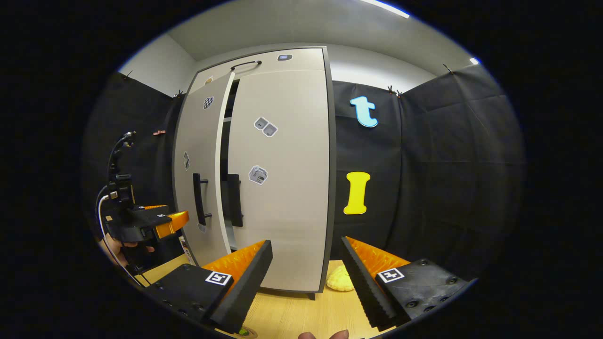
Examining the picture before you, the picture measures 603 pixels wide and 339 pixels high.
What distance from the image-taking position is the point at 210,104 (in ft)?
0.909

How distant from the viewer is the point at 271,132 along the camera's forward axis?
1.123ft

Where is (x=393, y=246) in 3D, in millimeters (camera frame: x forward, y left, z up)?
(873, -698, -632)

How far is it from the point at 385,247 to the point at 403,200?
0.474 metres

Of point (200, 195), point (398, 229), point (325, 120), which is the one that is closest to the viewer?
point (200, 195)

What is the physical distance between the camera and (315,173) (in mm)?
344

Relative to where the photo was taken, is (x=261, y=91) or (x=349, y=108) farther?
(x=349, y=108)

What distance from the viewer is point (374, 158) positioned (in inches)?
36.47

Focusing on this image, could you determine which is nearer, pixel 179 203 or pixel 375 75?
pixel 179 203

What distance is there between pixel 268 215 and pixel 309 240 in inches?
5.13

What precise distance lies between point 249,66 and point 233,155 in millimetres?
351

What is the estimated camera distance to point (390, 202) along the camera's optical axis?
0.932 m

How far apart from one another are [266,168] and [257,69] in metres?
0.367

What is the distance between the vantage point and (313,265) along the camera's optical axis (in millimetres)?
365

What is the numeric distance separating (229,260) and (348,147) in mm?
949

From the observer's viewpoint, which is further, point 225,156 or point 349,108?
point 349,108

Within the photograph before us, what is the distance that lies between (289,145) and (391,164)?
0.870 metres

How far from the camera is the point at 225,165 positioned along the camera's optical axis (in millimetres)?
353

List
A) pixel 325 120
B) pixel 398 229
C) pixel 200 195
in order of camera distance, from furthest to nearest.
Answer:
pixel 398 229, pixel 325 120, pixel 200 195

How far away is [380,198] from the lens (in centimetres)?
93.6

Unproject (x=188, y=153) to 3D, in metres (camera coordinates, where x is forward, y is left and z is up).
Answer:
(0.313, 0.300, 0.058)

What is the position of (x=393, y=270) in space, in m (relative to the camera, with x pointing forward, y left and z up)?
(0.061, -0.056, -0.068)

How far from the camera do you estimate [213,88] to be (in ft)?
0.907
